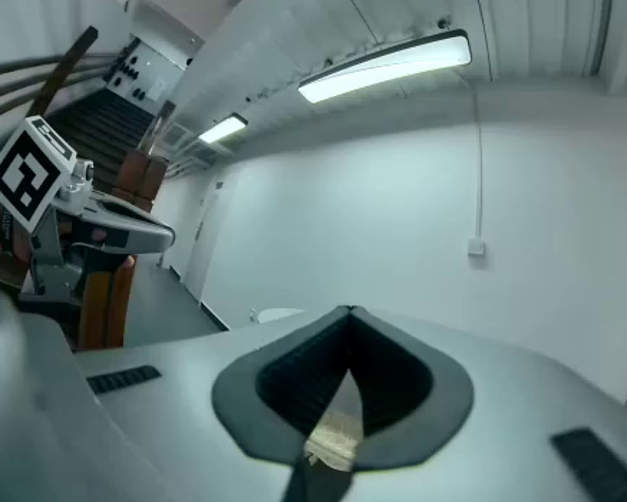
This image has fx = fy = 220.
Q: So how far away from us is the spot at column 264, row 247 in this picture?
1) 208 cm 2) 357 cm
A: 1
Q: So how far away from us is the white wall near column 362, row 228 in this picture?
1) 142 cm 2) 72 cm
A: 1
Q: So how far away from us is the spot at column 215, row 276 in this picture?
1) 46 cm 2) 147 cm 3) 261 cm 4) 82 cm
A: 3
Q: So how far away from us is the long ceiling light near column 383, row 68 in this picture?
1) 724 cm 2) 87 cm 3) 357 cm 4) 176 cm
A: 2
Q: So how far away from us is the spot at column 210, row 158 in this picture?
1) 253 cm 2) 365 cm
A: 2
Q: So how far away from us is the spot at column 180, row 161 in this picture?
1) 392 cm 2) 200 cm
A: 1
